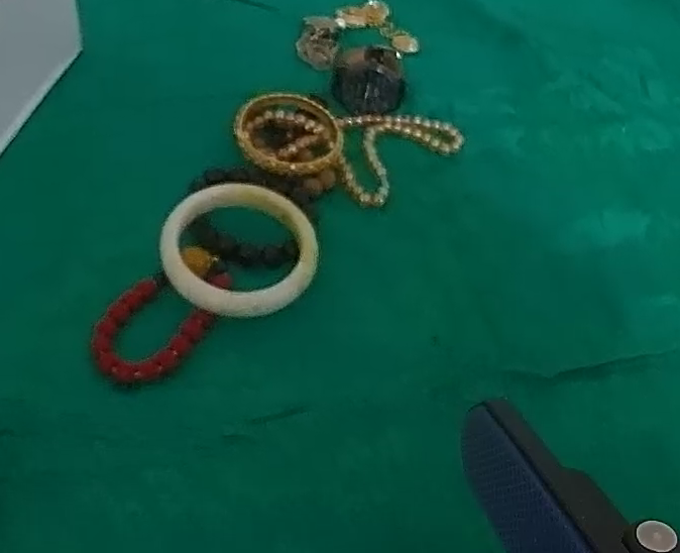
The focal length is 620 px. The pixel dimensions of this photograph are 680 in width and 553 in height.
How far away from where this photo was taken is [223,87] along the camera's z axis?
1.416 ft

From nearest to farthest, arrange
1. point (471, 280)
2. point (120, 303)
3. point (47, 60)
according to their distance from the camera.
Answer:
1. point (120, 303)
2. point (471, 280)
3. point (47, 60)

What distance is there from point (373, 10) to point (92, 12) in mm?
251

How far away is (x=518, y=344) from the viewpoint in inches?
12.53

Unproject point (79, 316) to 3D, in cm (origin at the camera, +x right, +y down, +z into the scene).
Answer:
(-12.8, 2.1, 29.2)

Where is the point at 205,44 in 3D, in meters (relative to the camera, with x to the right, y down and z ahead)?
(-0.103, -0.184, 0.467)

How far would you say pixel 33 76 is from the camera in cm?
37.8

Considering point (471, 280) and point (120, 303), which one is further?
point (471, 280)

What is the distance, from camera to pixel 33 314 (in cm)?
28.7

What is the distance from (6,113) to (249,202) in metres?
0.17

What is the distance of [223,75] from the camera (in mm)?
442

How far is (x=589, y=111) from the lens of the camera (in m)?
0.47

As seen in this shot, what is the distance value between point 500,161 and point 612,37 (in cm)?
28.6

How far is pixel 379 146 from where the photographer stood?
16.06 inches

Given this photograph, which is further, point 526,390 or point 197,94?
point 197,94

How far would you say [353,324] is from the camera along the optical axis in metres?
0.32

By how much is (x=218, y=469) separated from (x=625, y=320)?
0.24 metres

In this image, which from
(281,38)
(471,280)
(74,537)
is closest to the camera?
(74,537)

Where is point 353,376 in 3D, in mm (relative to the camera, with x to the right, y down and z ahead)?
(7, 47, 295)

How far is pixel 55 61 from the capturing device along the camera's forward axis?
0.41 metres

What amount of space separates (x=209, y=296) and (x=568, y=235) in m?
0.22

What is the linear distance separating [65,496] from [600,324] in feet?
0.94

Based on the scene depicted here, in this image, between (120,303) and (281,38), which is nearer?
(120,303)
